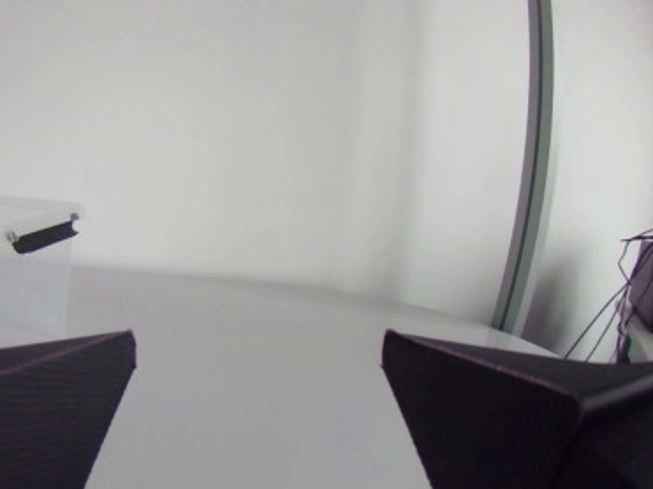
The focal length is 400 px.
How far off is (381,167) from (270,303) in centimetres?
36.5

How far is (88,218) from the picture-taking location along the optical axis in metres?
0.705

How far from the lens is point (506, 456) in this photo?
0.202 feet

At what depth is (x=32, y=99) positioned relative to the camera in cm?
61.6

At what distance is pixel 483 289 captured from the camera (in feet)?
3.151

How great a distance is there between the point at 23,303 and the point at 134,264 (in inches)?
17.35

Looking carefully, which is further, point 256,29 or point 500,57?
point 500,57

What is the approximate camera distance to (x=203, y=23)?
0.674 meters

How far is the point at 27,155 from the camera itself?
639mm

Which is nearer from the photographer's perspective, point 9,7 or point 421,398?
point 421,398

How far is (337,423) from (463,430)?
0.340m

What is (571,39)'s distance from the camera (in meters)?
0.882

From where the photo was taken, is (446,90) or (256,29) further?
(446,90)

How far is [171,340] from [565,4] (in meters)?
1.284

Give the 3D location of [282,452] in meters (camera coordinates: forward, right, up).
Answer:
(0.324, -0.034, -0.188)

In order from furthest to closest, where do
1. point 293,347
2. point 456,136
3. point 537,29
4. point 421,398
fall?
point 456,136 > point 537,29 > point 293,347 > point 421,398

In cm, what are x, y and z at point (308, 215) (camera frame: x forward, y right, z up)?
(81.2, -3.5, 5.9)

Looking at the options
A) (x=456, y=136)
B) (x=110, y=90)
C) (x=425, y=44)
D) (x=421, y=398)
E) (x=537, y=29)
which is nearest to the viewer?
(x=421, y=398)

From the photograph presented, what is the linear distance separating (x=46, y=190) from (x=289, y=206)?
20.09 inches

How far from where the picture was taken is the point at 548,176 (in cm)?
62.7

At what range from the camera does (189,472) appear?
276 mm

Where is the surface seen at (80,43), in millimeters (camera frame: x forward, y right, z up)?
(617, -479, 411)

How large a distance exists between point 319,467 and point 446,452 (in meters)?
0.279
